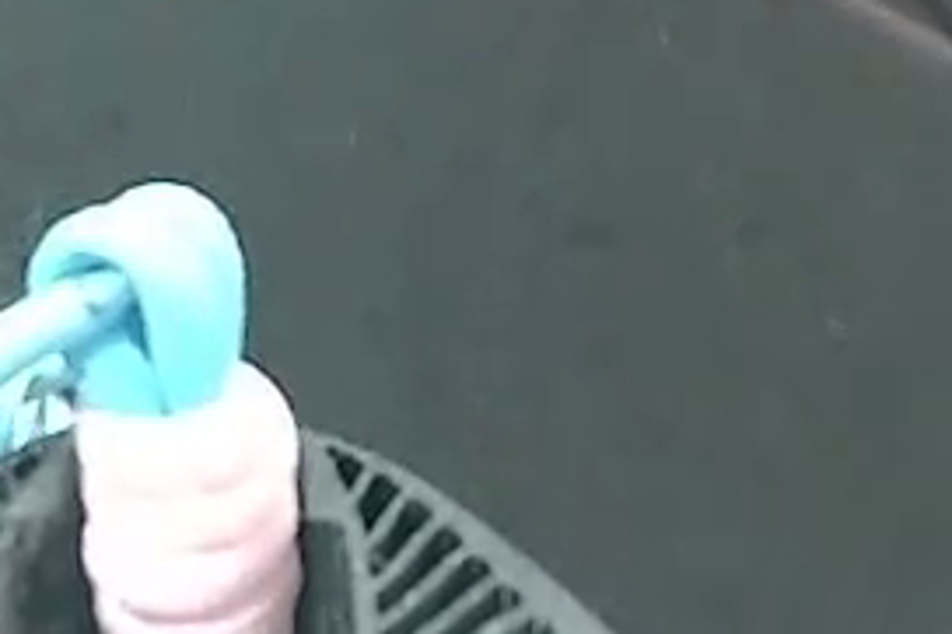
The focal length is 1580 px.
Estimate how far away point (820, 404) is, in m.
0.393
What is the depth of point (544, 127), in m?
0.435
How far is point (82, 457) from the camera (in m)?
0.123
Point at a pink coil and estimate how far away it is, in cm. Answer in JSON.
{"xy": [190, 495], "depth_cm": 11.9}
